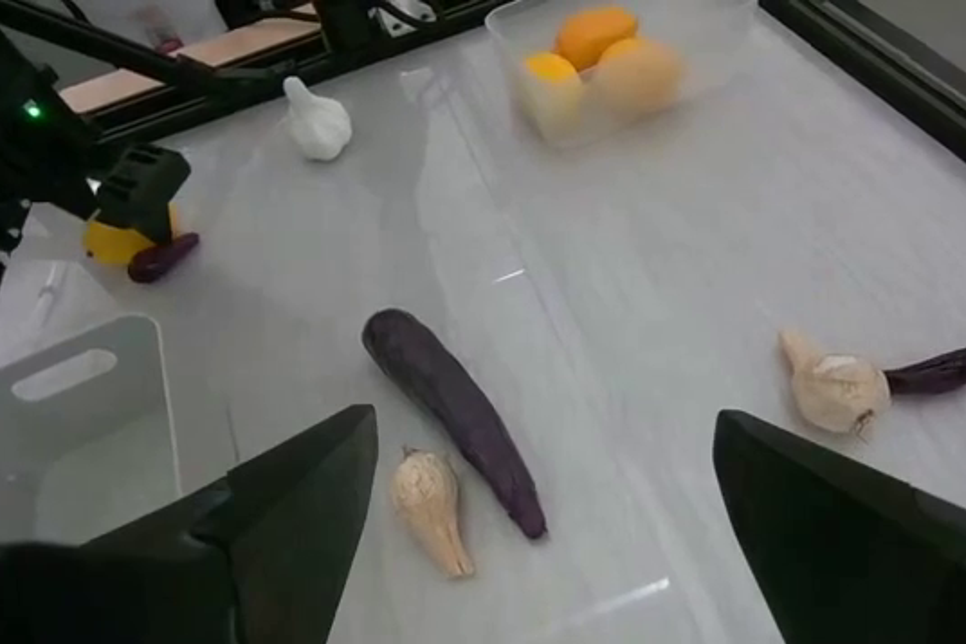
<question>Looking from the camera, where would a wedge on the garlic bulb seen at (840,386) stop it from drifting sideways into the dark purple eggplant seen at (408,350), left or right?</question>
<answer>left</answer>
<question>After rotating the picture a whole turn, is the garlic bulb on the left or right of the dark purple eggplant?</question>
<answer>right</answer>
